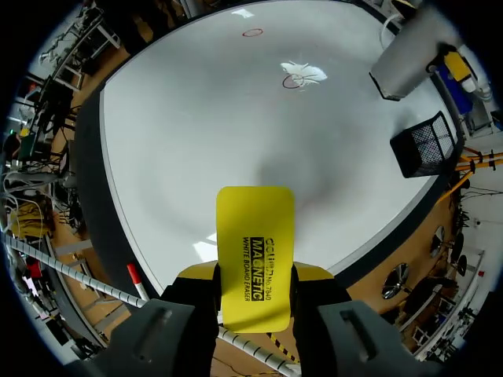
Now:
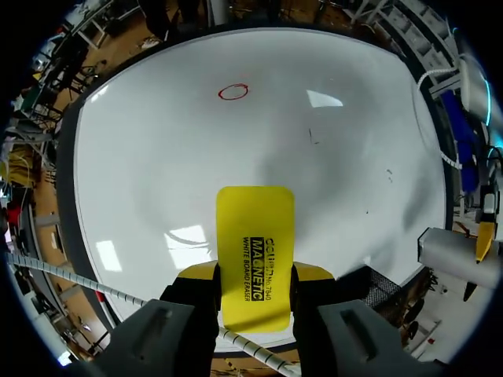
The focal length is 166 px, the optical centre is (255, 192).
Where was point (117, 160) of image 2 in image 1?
[160, 93]
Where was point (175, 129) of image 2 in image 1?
[216, 56]
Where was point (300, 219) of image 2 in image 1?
[337, 88]
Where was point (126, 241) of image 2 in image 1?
[175, 155]
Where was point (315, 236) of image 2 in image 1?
[354, 100]
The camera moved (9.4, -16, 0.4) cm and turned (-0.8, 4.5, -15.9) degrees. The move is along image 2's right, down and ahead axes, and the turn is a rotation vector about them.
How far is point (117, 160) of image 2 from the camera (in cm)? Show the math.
Same point in image 1: (160, 93)
Lens distortion: too large to triangulate
Depth by eye ≈ 19.1 cm
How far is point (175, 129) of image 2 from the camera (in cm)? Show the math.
Same point in image 1: (216, 56)
Lens distortion: too large to triangulate
Depth by eye ≈ 19.6 cm
